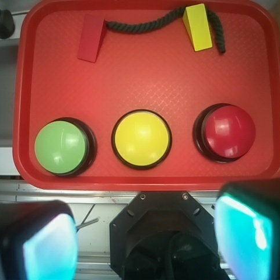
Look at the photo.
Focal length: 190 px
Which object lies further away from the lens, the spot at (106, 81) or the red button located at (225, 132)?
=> It's the spot at (106, 81).
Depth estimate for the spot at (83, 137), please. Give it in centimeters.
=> Estimated at 25.8 cm.
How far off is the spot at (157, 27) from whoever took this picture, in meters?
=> About 0.291 m.
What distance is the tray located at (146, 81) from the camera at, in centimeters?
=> It's roughly 28.8 cm from the lens.
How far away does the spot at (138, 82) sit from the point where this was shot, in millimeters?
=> It's roughly 288 mm from the lens.
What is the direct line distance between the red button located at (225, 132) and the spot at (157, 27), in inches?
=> Somewhere around 7.4 in.
